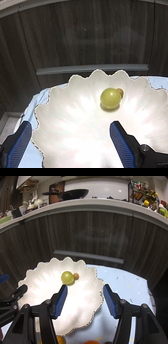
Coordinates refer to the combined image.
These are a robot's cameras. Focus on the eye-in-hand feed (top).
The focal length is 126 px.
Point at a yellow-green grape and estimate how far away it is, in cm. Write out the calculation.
Position in the image: (110, 100)
Edge pixels: (101, 103), (120, 93)
Size in pixels = sqrt((120 - 101)**2 + (103 - 93)**2) = 21 px
Physical size ~ 4.7 cm
Distance from the camera = focal length * physical size / size in pixels = 126 * 4.7 / 21 = 28.2 cm
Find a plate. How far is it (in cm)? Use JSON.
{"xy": [72, 135], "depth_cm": 25.0}
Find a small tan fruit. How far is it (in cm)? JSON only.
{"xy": [120, 92], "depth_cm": 28.1}
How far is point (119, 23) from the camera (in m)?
0.443
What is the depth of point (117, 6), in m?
0.396
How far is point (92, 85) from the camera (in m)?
0.309
